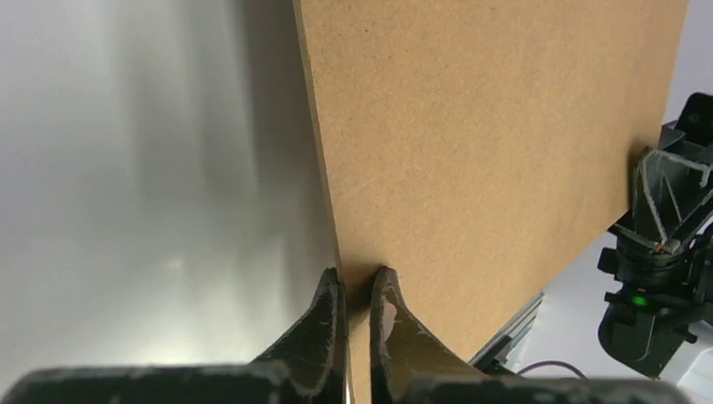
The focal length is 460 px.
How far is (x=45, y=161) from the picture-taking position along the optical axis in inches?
3.96

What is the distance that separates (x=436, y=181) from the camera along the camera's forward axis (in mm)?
160

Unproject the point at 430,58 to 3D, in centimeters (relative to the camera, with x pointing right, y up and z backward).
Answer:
(2.2, 4.3, -14.1)

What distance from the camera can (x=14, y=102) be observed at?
0.093 meters

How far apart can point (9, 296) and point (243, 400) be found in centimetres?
10.0

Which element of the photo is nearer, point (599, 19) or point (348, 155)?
point (348, 155)

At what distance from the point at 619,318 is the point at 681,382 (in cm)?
7.9

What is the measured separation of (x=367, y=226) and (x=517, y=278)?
0.131 metres

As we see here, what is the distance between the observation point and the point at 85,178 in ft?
0.356

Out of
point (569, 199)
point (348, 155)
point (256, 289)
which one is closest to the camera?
point (348, 155)

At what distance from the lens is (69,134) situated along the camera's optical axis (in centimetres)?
10.3

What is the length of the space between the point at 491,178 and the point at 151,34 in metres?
0.132

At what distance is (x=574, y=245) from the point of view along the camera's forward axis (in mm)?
293

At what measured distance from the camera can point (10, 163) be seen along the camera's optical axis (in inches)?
3.76

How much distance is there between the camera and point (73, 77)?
0.327ft

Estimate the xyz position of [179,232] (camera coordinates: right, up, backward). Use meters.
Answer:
(-0.051, -0.009, -0.135)

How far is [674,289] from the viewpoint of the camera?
405 millimetres

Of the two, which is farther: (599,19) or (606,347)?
(606,347)

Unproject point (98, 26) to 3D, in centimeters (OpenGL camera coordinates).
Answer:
(-5.5, 3.7, -10.0)

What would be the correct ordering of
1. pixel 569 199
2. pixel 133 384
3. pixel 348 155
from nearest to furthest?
1. pixel 133 384
2. pixel 348 155
3. pixel 569 199

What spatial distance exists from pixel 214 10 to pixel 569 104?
175 millimetres

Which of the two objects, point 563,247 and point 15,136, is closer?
point 15,136

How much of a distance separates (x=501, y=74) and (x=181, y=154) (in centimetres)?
11.6
